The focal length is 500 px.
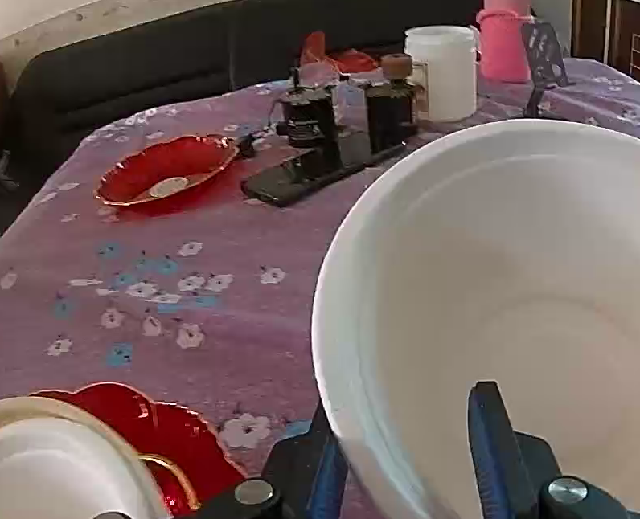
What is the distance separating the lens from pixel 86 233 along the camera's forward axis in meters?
0.46

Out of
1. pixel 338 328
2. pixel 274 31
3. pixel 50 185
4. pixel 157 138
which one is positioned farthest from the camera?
pixel 274 31

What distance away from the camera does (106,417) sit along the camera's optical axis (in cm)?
21.7

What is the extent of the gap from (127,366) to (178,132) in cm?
44.2

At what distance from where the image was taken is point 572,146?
0.15m

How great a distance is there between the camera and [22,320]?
355 mm

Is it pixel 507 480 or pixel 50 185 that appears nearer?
pixel 507 480

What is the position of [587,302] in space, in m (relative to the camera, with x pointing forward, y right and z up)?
(0.158, 0.095, -0.015)

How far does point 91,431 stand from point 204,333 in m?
0.17

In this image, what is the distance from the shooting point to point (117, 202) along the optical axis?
0.47m

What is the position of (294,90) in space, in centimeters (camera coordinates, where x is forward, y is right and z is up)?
(54.9, -3.4, 19.4)

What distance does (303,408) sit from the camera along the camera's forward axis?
0.838ft

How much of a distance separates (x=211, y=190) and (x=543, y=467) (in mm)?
451

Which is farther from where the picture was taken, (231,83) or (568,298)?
(231,83)

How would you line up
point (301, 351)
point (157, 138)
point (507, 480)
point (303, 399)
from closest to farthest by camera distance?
point (507, 480) → point (303, 399) → point (301, 351) → point (157, 138)

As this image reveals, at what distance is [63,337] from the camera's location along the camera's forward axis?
337 mm

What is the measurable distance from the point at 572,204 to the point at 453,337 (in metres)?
0.06

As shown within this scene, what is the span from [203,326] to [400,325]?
21.0cm

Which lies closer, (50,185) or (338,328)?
(338,328)

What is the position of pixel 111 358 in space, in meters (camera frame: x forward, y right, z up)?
(0.312, -0.144, -0.065)

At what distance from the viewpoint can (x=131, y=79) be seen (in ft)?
4.89

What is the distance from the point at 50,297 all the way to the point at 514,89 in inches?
24.56

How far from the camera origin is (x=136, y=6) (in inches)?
61.81
